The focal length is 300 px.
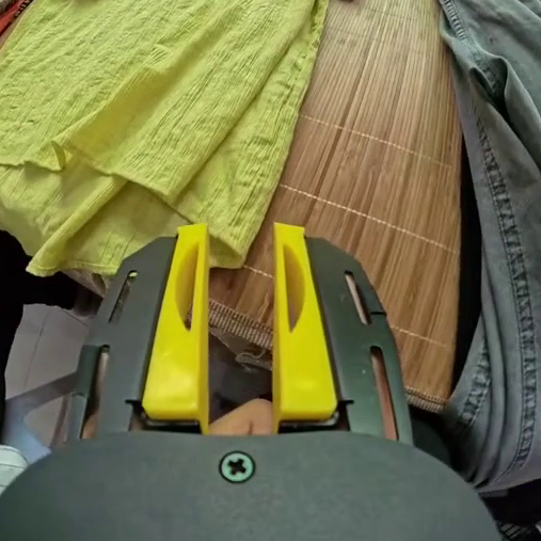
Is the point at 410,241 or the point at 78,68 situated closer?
the point at 410,241

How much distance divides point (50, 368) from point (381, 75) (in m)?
1.086

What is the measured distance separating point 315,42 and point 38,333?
107.3cm

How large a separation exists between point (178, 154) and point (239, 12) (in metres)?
0.212

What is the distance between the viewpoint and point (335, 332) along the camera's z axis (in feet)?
0.259

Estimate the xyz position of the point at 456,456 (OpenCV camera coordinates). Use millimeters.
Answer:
(145, 145, 182)

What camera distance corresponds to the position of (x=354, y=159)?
22.7cm

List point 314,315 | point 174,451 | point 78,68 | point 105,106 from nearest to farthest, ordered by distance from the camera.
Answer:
1. point 174,451
2. point 314,315
3. point 105,106
4. point 78,68

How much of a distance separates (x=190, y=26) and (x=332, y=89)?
19.1 cm

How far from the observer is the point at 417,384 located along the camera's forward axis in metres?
0.190

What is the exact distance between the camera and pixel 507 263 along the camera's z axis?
0.176 m

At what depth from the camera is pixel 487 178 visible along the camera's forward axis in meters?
0.193

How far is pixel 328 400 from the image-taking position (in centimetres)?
6.5

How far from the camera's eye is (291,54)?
0.808ft

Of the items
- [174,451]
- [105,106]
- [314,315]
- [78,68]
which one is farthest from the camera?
[78,68]

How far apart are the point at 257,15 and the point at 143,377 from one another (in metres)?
0.369

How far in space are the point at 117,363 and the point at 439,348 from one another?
207 mm

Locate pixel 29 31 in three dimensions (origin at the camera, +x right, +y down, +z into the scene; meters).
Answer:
(-0.422, -0.414, 0.301)

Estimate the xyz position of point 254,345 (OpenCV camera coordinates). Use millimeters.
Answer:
(-12, 59, 234)

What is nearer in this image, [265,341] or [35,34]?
[265,341]

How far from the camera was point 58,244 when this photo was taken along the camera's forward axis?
0.202m

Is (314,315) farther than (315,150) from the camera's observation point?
No

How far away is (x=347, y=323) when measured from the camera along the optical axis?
0.081m
